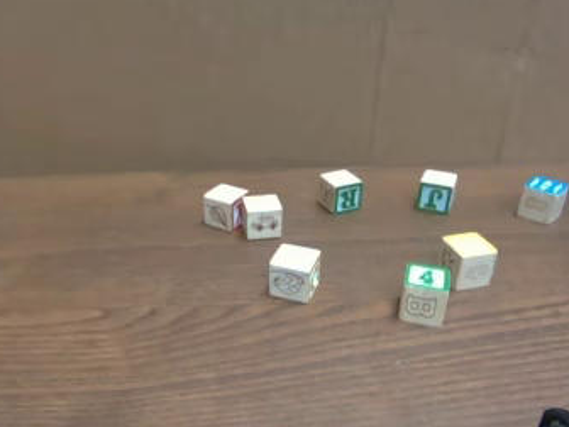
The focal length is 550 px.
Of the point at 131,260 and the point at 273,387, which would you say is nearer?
the point at 273,387

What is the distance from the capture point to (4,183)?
576 millimetres

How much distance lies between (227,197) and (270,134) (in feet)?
0.514

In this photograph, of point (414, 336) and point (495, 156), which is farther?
point (495, 156)

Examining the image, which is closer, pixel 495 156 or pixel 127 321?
pixel 127 321

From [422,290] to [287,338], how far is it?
9.6 centimetres

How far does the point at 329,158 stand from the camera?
0.637m

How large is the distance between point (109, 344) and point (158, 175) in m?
0.281

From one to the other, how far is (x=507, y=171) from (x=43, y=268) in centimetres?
48.8

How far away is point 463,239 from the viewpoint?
42.9 centimetres

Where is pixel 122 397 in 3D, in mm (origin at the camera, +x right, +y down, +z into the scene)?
(-96, 109, 312)

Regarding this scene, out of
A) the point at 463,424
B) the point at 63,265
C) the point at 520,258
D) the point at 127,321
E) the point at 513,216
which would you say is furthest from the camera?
the point at 513,216

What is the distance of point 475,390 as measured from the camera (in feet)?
1.085

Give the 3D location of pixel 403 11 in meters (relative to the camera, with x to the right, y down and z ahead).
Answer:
(0.117, -0.200, 0.570)

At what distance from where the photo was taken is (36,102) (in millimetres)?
588

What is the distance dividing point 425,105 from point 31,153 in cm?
44.5

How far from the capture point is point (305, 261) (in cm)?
39.5

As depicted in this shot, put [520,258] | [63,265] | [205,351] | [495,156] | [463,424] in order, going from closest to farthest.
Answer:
[463,424] < [205,351] < [63,265] < [520,258] < [495,156]

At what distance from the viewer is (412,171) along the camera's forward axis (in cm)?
62.1

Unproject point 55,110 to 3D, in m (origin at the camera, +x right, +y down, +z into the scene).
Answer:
(-0.254, -0.113, 0.594)

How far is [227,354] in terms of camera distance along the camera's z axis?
1.147ft

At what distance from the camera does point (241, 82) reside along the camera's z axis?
0.591m

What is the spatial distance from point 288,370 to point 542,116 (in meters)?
0.454
